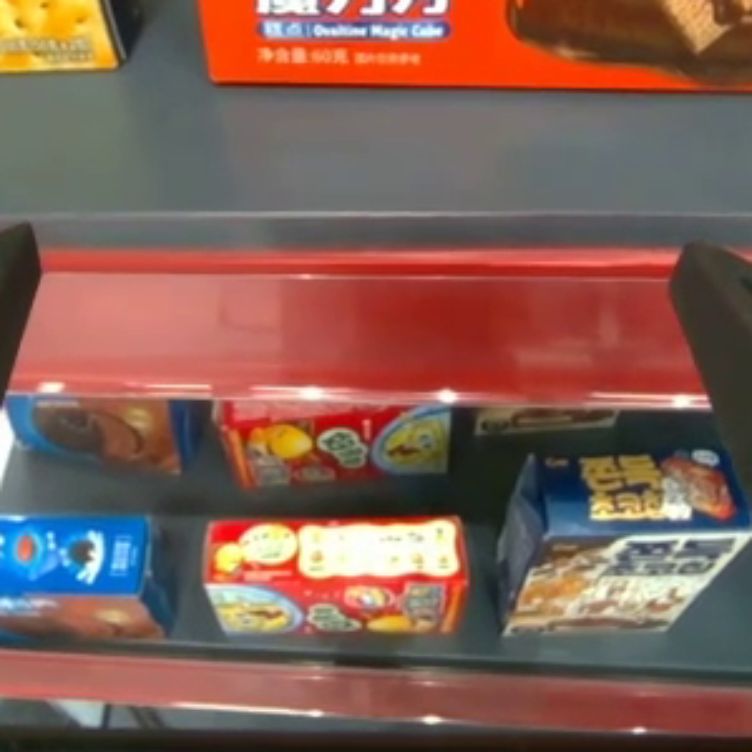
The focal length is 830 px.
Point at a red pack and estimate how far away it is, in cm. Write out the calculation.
Pixel: (298, 441)
Opposite edges: (227, 443), (448, 443)
Apparent size = 448 - 227 = 221 px
Physical size ≈ 14.7 cm
Distance = focal length · physical size / apparent size = 830 · 14.7 / 221 = 55.2 cm
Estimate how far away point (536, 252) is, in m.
0.200
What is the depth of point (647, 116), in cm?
22.2
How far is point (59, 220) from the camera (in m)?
0.207
